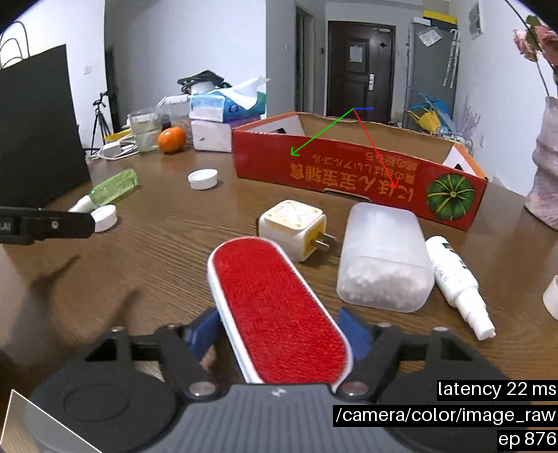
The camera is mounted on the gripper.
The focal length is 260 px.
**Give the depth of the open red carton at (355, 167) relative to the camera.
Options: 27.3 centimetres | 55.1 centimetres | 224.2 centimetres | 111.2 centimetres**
27.3 centimetres

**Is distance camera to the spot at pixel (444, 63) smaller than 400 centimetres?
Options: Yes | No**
Yes

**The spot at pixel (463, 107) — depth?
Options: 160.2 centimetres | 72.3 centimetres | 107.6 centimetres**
160.2 centimetres

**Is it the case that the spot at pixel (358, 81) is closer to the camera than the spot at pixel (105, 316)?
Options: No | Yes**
No

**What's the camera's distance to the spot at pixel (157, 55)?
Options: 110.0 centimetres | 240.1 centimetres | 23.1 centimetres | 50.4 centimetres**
240.1 centimetres

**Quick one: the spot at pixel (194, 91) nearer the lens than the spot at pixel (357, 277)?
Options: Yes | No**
No

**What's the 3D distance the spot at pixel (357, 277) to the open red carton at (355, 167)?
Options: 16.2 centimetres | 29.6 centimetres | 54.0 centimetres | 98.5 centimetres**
16.2 centimetres

